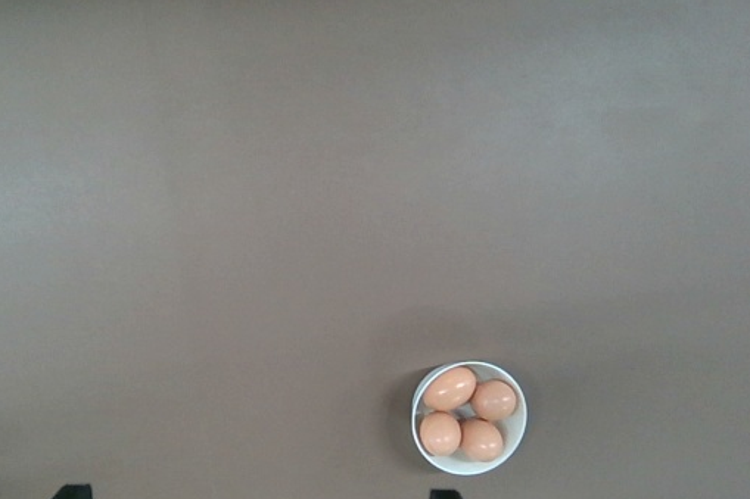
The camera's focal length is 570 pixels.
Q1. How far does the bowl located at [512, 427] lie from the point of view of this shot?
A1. ~58.5 cm

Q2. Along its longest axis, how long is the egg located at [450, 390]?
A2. ~5.4 cm

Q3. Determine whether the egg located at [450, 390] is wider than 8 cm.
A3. no

